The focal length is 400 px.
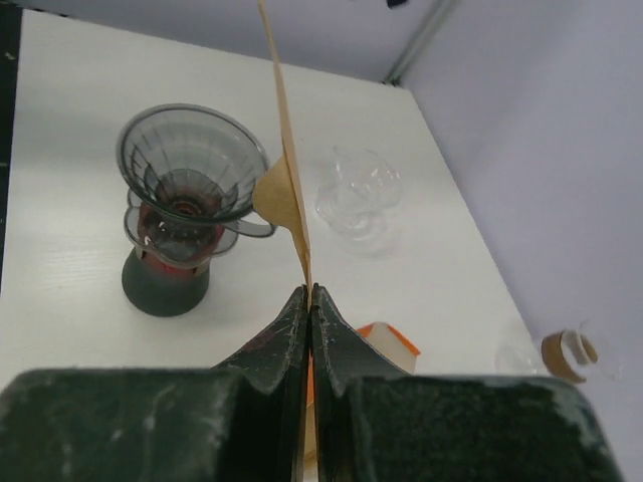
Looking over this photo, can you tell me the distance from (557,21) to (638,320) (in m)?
0.466

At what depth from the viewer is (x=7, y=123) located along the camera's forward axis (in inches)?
17.76

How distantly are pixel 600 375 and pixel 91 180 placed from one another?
681 mm

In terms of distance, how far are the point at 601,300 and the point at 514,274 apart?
0.456 feet

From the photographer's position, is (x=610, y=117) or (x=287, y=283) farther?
(x=610, y=117)

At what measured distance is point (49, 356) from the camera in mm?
357

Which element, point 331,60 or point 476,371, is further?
point 331,60

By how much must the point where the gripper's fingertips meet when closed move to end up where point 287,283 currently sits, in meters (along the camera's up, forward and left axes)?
(-0.030, 0.355, 0.039)

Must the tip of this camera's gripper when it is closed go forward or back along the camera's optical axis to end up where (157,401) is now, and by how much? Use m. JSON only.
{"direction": "back", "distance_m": 0.117}

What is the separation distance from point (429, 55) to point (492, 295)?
0.529 meters

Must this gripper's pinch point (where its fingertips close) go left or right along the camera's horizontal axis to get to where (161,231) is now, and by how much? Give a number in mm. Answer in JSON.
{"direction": "left", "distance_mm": 113}

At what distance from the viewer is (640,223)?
52.4 centimetres

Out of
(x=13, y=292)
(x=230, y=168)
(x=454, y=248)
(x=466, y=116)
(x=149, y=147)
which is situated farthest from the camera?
(x=466, y=116)

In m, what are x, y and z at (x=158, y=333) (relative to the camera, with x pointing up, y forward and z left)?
(-0.093, 0.406, 0.169)

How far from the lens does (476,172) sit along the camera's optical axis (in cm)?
74.7

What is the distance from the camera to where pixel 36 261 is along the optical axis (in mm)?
391

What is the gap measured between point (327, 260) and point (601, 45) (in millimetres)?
502

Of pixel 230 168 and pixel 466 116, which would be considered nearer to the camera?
pixel 230 168

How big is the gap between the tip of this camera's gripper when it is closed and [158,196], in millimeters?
207

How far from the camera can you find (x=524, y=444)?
3.0 centimetres

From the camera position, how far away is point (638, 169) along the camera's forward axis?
52.5cm

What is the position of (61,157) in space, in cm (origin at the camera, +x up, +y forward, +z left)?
(10.2, 45.6, 30.4)

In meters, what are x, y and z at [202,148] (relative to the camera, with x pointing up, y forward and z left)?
(0.078, 0.317, 0.096)

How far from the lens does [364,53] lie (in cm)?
85.2

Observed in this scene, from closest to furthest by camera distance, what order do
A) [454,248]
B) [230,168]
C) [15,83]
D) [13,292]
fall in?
[230,168] → [13,292] → [15,83] → [454,248]

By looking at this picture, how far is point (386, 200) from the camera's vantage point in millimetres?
658

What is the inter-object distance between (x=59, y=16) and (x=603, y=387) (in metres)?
0.956
